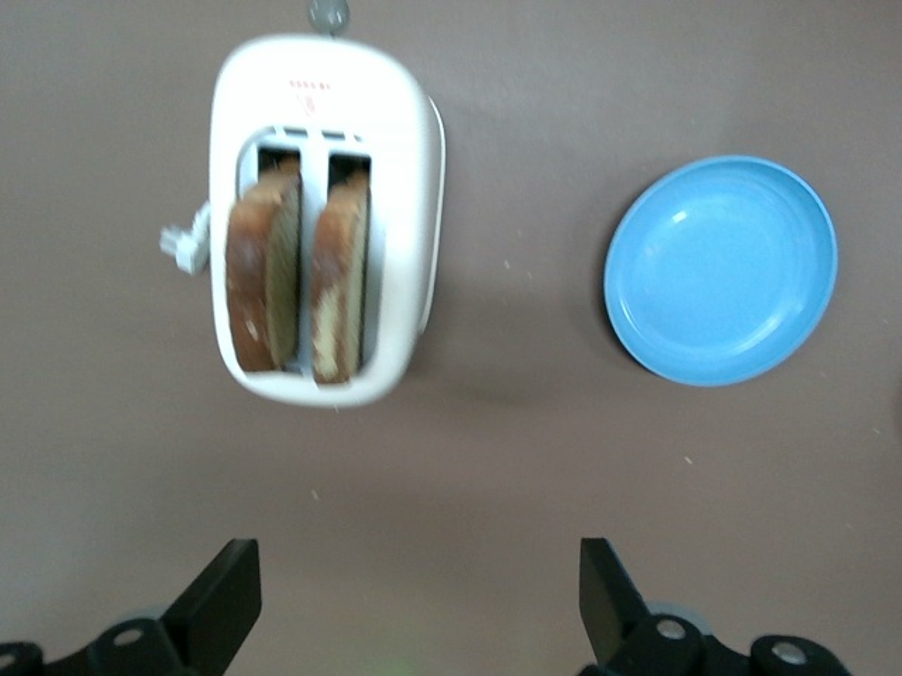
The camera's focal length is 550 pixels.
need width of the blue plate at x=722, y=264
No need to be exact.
My estimate is 8 in.
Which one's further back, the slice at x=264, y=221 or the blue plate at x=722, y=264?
the blue plate
